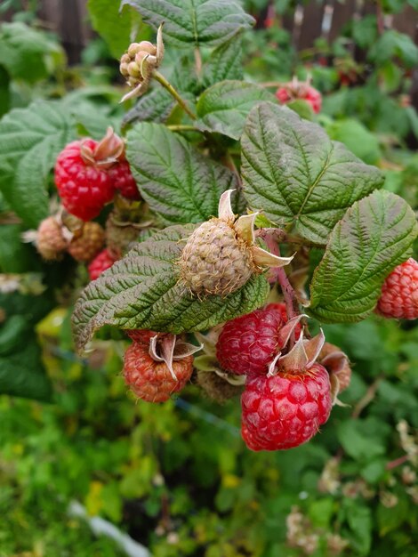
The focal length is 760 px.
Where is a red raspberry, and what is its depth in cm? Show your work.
Position in the image: (285, 408)
Opposite edges: (242, 433), (329, 383)
Size in pixels = sqrt((329 - 242)^2 + (433 - 383)^2) = 100 px
Real size ≈ 2.1 cm
Distance from the camera = focal length * real size / size in pixels = 760 * 2.1 / 100 = 16.0 cm
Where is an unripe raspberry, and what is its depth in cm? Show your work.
Position in the image: (223, 254)
Opposite edges: (186, 286), (255, 215)
Size in pixels = sqrt((255 - 186)^2 + (286 - 215)^2) = 99 px
Real size ≈ 2.0 cm
Distance from the camera = focal length * real size / size in pixels = 760 * 2.0 / 99 = 15.4 cm
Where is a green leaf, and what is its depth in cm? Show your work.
Position in the image: (156, 293)
Opposite edges: (78, 300), (267, 286)
Size in pixels = sqrt((267 - 78)^2 + (300 - 286)^2) = 190 px
Real size ≈ 4.0 cm
Distance from the camera = focal length * real size / size in pixels = 760 * 4.0 / 190 = 16.0 cm
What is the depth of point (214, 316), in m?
0.16
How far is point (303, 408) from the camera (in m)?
0.16
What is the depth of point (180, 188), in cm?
18.5
